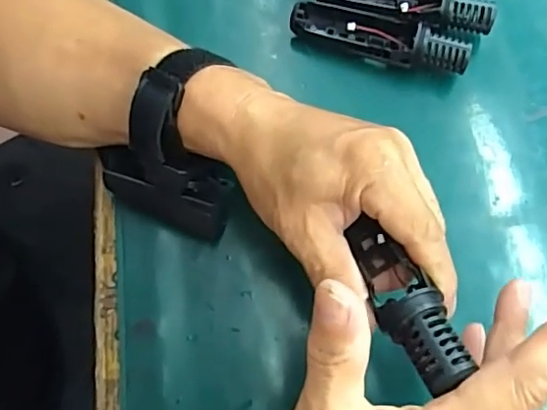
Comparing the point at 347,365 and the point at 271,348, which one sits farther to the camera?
the point at 271,348

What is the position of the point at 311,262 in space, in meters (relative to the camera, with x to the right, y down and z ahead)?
(0.019, 0.027, 0.267)

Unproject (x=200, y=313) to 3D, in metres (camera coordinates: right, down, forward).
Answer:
(-0.041, 0.063, 0.338)

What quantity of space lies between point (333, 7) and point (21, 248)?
335 millimetres

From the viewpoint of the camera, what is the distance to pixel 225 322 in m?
0.336

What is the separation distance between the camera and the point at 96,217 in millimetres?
358

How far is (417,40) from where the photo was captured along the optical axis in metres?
0.355

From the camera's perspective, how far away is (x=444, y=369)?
225 millimetres

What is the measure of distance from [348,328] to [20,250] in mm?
381

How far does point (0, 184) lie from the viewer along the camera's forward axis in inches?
21.39

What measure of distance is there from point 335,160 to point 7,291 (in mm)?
342

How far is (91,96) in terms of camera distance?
31.4 cm

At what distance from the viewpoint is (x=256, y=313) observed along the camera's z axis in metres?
0.336

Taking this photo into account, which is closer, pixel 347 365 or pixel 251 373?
pixel 347 365

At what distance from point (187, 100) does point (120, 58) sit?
4.7 cm

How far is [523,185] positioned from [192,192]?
212 mm

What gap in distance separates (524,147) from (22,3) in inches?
12.63

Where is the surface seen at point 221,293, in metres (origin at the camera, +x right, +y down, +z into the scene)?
(-0.029, 0.052, 0.341)

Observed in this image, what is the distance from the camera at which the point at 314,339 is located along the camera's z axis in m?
0.223

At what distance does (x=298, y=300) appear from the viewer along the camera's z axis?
1.098 feet
